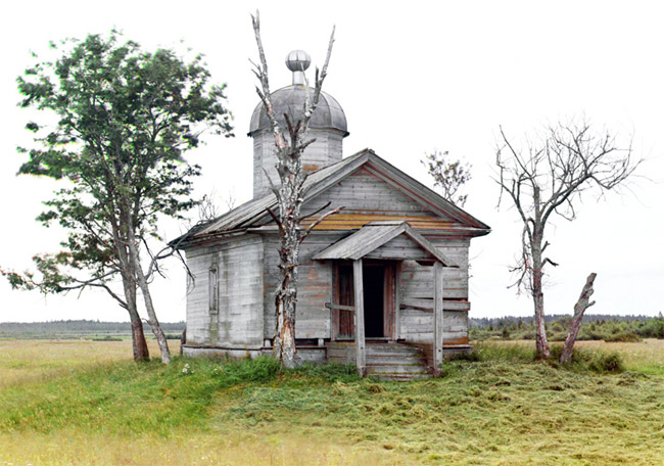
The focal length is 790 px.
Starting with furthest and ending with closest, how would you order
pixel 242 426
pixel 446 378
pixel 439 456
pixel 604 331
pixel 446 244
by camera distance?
pixel 604 331
pixel 446 244
pixel 446 378
pixel 242 426
pixel 439 456

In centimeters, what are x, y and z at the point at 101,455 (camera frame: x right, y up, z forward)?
(-386, -373, 1331)

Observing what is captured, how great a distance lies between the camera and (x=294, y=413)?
16.0m

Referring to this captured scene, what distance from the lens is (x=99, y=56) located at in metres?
27.3

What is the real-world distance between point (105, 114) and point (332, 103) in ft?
27.3

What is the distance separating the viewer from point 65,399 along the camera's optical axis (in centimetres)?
1995

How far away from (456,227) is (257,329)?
6.59 metres

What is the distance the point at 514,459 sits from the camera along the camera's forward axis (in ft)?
41.5

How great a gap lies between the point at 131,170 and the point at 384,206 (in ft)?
30.6

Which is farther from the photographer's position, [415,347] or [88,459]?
[415,347]

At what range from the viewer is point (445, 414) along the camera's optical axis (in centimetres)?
1596

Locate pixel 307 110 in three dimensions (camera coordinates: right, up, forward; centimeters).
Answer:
(-63, 320, 2084)

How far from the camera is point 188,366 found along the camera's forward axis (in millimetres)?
21469

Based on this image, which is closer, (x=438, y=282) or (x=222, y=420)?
(x=222, y=420)

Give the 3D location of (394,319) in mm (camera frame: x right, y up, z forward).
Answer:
(1743, -2395, 22031)

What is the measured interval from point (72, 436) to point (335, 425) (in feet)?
17.5

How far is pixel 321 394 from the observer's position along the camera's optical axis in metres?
17.3

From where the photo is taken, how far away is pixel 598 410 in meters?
16.5

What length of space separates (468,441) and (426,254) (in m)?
6.89

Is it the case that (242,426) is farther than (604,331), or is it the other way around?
(604,331)

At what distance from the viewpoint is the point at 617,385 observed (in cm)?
1992

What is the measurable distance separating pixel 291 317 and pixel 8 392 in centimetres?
894

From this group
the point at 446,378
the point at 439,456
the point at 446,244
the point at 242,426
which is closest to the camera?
the point at 439,456
